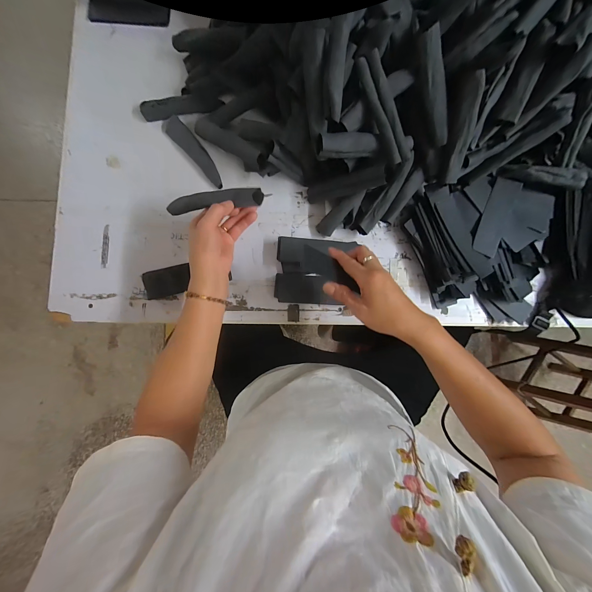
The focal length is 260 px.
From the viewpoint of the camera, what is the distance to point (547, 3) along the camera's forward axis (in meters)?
0.357

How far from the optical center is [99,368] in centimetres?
116.3

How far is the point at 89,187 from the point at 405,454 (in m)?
0.636

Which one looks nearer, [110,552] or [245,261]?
[110,552]

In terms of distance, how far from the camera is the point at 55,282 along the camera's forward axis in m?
0.453

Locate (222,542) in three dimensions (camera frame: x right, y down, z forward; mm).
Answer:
(-50, 169, 176)

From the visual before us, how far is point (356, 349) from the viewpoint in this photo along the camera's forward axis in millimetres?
1217

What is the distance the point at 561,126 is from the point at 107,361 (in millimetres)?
1606

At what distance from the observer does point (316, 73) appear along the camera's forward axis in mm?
340

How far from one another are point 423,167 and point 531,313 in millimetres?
352

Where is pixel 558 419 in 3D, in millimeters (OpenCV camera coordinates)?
(1191, 560, 1160)

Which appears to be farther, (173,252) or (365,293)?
(173,252)

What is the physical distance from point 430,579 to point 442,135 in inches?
20.88

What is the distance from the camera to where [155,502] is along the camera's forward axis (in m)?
0.219

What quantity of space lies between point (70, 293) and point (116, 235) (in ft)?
0.426

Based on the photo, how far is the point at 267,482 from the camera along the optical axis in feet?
0.675

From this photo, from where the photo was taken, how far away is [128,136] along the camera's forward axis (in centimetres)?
48.4

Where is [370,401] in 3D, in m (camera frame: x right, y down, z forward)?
(0.096, 0.135, 0.328)

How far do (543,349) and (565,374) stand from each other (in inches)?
9.23

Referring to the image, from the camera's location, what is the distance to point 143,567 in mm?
172

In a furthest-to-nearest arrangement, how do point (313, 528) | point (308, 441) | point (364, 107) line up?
point (364, 107) > point (308, 441) > point (313, 528)

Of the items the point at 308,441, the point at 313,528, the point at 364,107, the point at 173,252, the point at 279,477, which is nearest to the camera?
the point at 313,528

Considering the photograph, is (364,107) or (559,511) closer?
(559,511)
